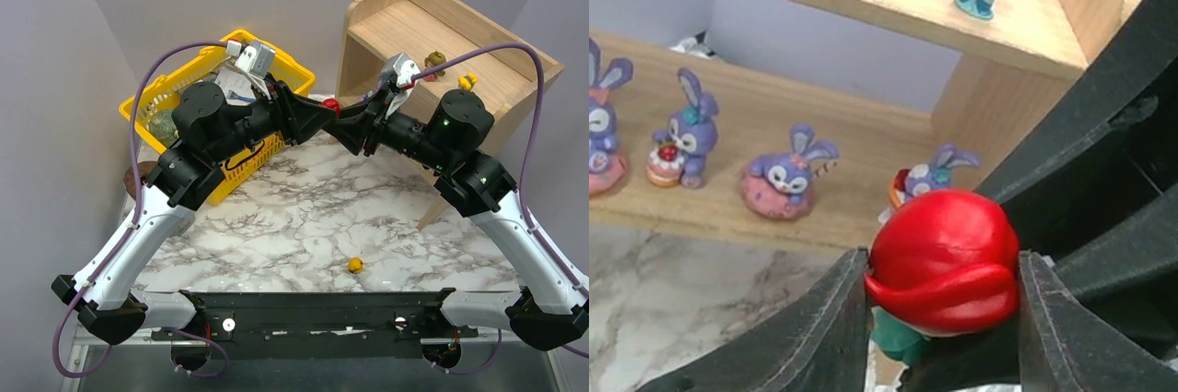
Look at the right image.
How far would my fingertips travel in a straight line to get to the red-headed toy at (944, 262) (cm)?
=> Close to 1.8 cm.
